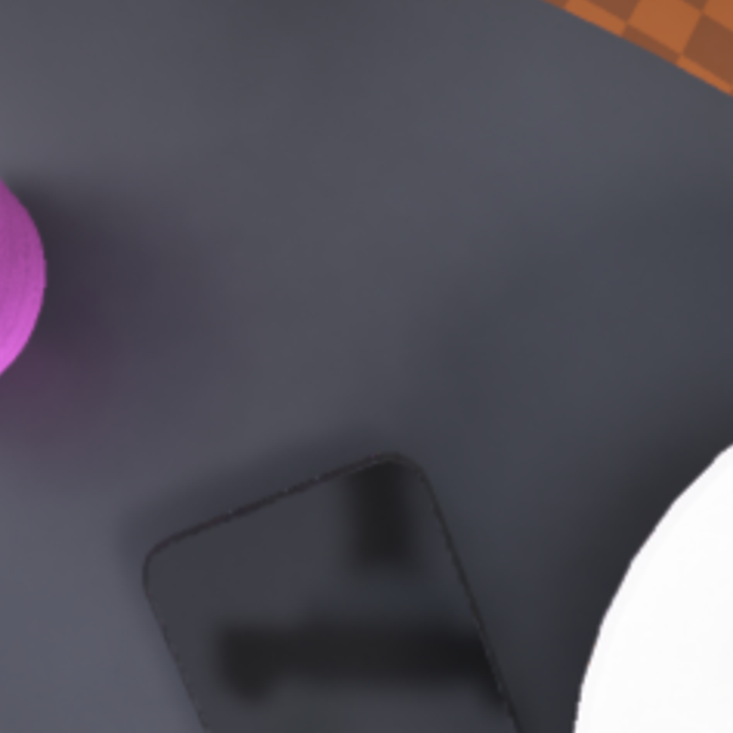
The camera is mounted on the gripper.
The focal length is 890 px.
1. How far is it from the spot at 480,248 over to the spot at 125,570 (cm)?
12.2 cm
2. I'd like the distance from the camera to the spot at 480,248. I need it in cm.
22.3 cm
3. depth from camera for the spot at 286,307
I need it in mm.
222 mm
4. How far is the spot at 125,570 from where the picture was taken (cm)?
21.6 cm
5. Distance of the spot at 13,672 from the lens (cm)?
21.4 cm
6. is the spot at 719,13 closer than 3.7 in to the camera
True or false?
false
